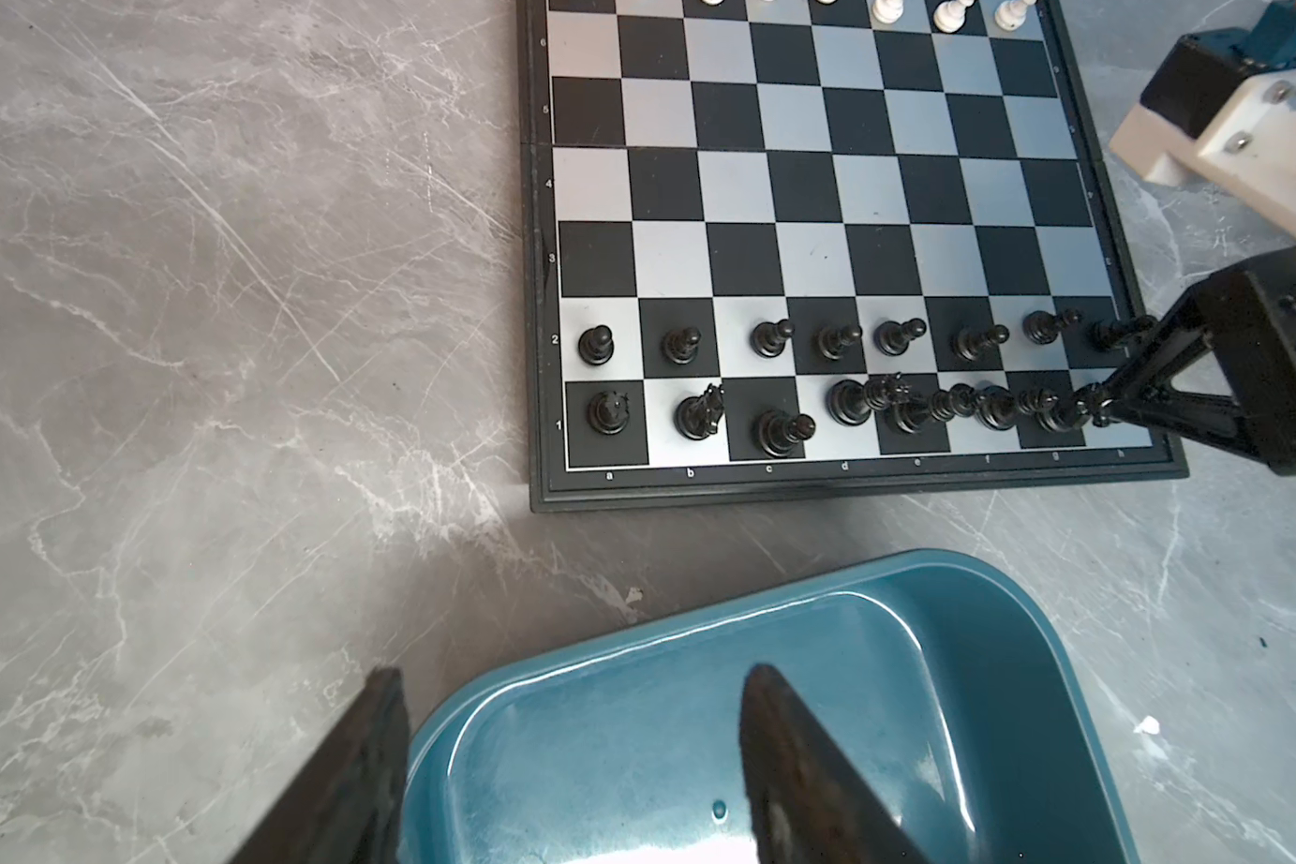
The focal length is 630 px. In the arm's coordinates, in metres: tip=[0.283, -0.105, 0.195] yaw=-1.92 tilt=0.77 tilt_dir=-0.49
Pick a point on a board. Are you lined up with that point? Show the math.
Board: pixel (815, 165)
Where the gripper would land if lowered vertically: (510, 608)
Offset right in the picture ≈ 0.147 m
Offset up in the picture ≈ 0.195 m
Picture right, in the arm's axes = (cos(yaw), sin(yaw)) = (cos(-1.92), sin(-1.92)) = (-0.342, -0.940)
Picture up, in the arm's axes = (-sin(yaw), cos(yaw)) = (0.940, -0.342)
Move = offset right × picture right + offset up × picture up = 0.147 × (-0.342, -0.940) + 0.195 × (0.940, -0.342) = (0.133, -0.205) m
Goal = tip + move = (0.283, -0.105) + (0.133, -0.205) = (0.416, -0.310) m
Distance to move = √(0.133² + (-0.205)²) = 0.244 m
Lined up (within 0.02 m)? 0.244 ≥ 0.02, so no
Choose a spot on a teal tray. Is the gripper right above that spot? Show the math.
Teal tray: pixel (577, 806)
Where the gripper would land if lowered vertically: (510, 608)
Offset right in the picture ≈ 0.029 m
Offset up in the picture ≈ -0.069 m
Picture right, in the arm's axes = (cos(yaw), sin(yaw)) = (cos(-1.92), sin(-1.92)) = (-0.342, -0.940)
Picture up, in the arm's axes = (-sin(yaw), cos(yaw)) = (0.940, -0.342)
Move = offset right × picture right + offset up × picture up = 0.029 × (-0.342, -0.940) + (-0.069) × (0.940, -0.342) = (-0.075, -0.004) m
Goal = tip + move = (0.283, -0.105) + (-0.075, -0.004) = (0.208, -0.109) m
Distance to move = √((-0.075)² + (-0.004)²) = 0.075 m
Lined up (within 0.02 m)? 0.075 ≥ 0.02, so no
